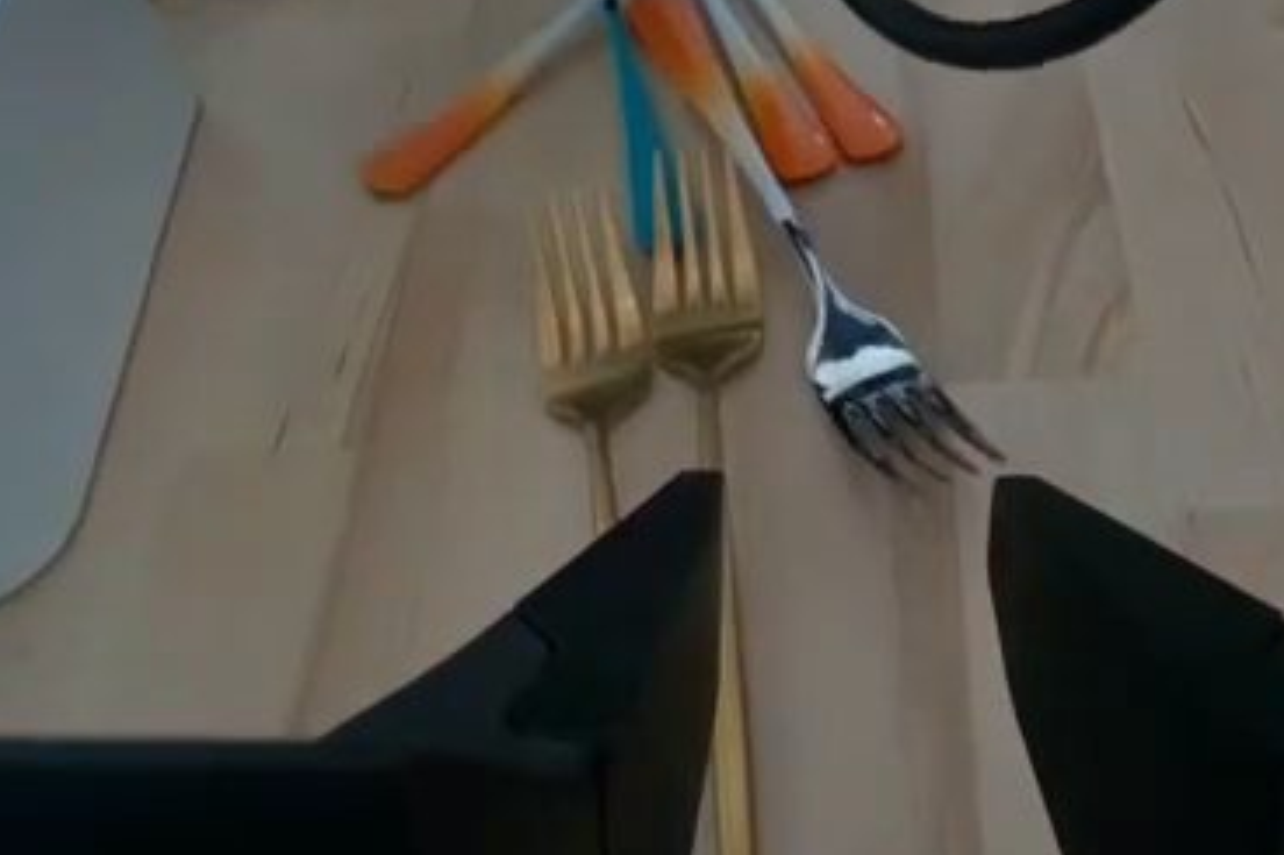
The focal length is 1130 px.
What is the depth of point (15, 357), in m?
0.242
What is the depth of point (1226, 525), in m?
0.237
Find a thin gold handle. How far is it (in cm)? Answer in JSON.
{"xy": [737, 783], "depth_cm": 21.4}
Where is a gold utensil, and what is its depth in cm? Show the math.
Pixel: (591, 329)
Endpoints: (543, 368), (646, 355)
Size in the image = √((646 − 543)² + (368 − 355)²) = 104 px
Actual size ≈ 2.6 cm
Distance from the camera = focal length × actual size / size in the image = 1130 × 2.6 / 104 = 28.2 cm
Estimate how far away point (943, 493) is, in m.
0.247
